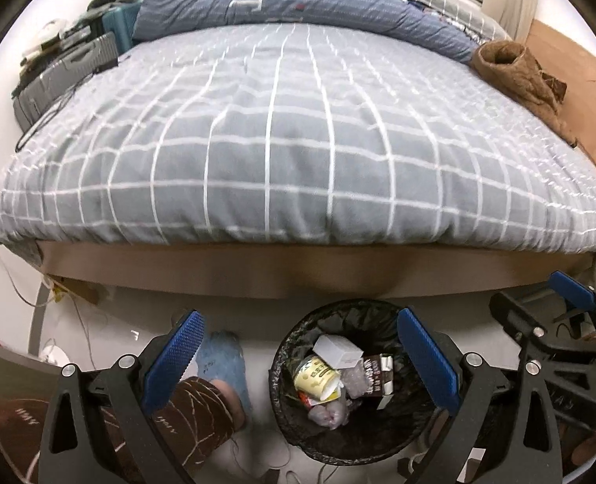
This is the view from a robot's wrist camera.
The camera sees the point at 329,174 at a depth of 0.172 m.
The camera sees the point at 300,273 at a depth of 0.294 m.
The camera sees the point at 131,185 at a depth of 0.168 m.
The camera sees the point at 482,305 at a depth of 0.615 m.
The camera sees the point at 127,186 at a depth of 0.168 m.
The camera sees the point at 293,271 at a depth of 0.289 m.
